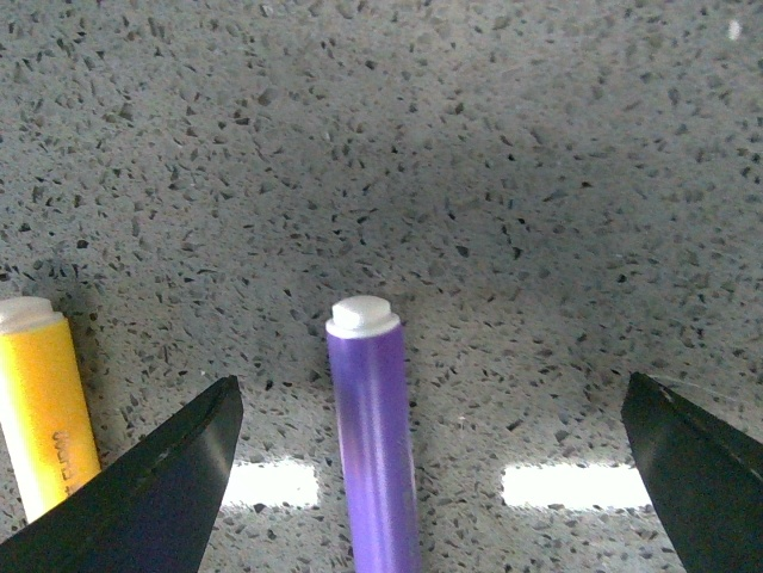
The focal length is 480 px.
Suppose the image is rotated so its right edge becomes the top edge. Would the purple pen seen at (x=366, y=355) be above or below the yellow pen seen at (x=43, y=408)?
above
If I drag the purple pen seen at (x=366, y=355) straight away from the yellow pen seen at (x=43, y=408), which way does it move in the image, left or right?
right
